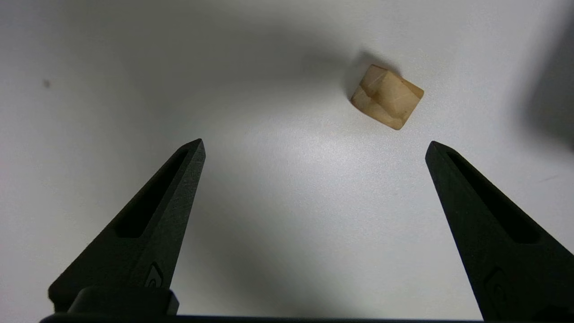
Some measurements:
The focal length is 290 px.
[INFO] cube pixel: [387, 96]
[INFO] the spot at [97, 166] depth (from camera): 18.2 cm
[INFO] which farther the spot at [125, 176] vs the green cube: not in the image
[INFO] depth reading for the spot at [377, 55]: 17.4 cm
